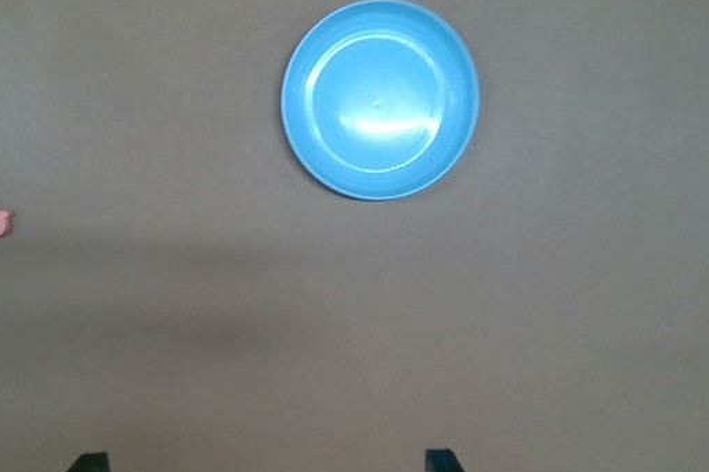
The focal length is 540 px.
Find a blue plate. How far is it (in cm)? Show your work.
Pixel: (379, 101)
Opposite edges: (308, 170), (451, 27)
Apparent size = √((451 − 308)² + (170 − 27)²) = 202 px
True size ≈ 19.9 cm
Depth = focal length × true size ÷ apparent size = 540 × 19.9 ÷ 202 = 53.2 cm
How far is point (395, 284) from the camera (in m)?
0.585
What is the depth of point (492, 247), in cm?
57.6
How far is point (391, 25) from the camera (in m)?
0.538
